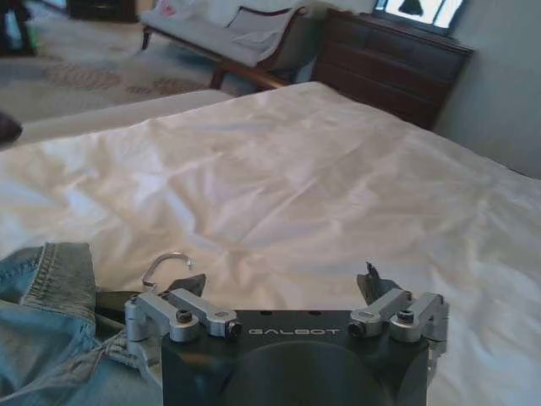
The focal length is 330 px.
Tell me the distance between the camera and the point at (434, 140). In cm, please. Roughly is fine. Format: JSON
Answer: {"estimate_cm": 124}
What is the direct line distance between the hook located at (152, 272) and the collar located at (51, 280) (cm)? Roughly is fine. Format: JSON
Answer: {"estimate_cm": 15}
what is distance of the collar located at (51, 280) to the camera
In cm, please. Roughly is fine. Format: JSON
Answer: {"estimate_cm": 33}
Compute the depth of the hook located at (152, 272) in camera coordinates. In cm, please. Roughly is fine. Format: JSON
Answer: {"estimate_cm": 47}
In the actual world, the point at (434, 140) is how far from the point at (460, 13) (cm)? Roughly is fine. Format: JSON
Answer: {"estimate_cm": 209}
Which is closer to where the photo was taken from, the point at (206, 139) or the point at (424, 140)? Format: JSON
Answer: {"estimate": "point at (206, 139)"}
